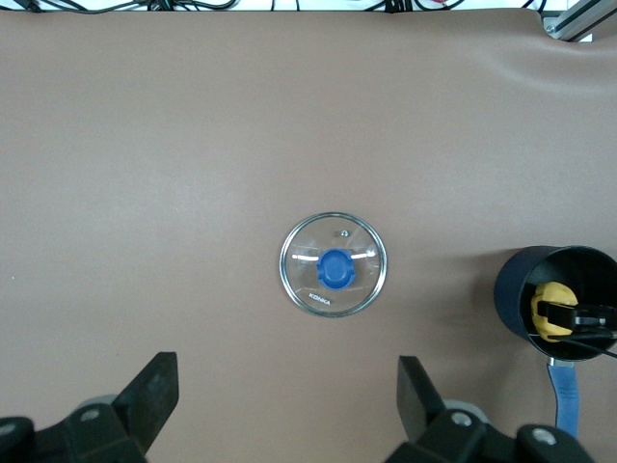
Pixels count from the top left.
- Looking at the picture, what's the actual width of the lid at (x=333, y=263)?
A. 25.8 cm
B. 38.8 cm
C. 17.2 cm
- C
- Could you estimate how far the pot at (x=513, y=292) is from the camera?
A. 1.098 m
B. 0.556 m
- B
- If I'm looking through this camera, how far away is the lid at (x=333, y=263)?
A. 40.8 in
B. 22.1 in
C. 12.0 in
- B
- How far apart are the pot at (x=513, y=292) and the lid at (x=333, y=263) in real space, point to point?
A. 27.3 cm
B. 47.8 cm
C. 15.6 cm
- A
